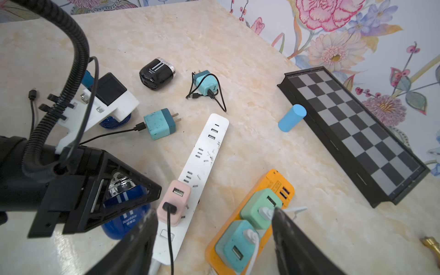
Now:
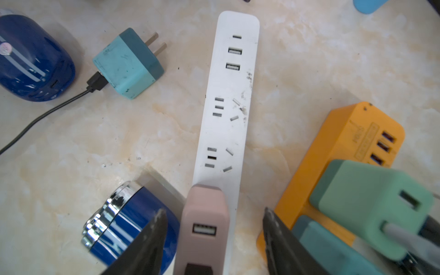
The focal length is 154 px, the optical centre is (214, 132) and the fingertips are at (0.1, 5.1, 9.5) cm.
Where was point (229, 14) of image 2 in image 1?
[215, 114]
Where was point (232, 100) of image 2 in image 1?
[207, 151]
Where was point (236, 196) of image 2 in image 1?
[196, 202]
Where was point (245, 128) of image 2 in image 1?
[210, 167]
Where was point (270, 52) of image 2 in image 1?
[233, 136]
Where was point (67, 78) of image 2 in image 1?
[124, 121]
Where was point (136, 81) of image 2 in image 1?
[161, 130]
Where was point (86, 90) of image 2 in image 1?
[132, 129]
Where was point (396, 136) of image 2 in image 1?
[290, 191]
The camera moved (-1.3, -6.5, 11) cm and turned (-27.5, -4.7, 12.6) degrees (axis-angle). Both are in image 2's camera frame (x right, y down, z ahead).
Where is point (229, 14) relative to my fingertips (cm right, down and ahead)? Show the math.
In image 1: (215, 114)
Lens distortion: small, but non-square pixels can throw off triangulation
Depth by eye: about 14.6 cm
Right of the camera: about 1.4 cm
Down from the camera: about -10.4 cm
Offset = (right, down, depth) - fingertips = (1.4, -10.4, 14.6) - (0.1, 5.1, 9.5) = (1.3, -15.5, 5.1) cm
Between the fingers? no
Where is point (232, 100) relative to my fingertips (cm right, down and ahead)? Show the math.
In image 1: (207, 151)
Lens distortion: small, but non-square pixels can throw off triangulation
Depth by eye: about 13.6 cm
Right of the camera: about 1.5 cm
Down from the camera: about -2.6 cm
Offset = (right, down, depth) - fingertips = (1.5, -2.6, 13.6) - (0.1, 5.1, 9.5) = (1.4, -7.7, 4.1) cm
Between the fingers? no
